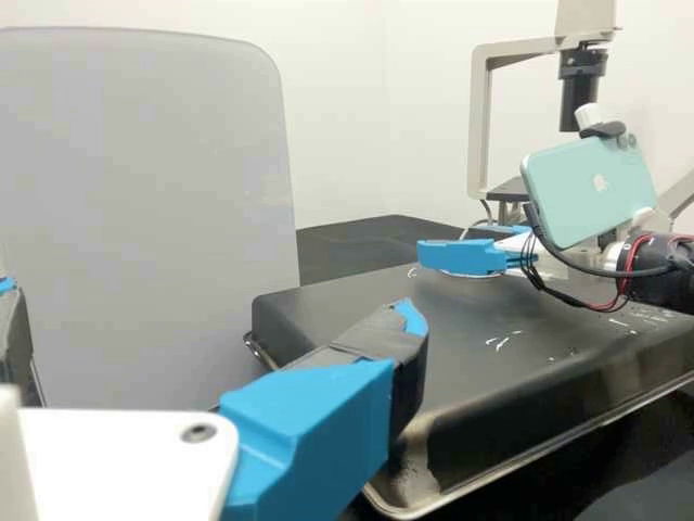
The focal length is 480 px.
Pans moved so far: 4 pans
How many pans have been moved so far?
So far, 4 pans have been moved.
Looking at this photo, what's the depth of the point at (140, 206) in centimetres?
43.9 cm
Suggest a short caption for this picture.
Robot grippers over an upturned dark pan
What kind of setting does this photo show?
It shows an indoor robot workspace with plain white walls and dark surfaces.
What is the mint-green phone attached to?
The phone is mounted on the robot arm at the right.
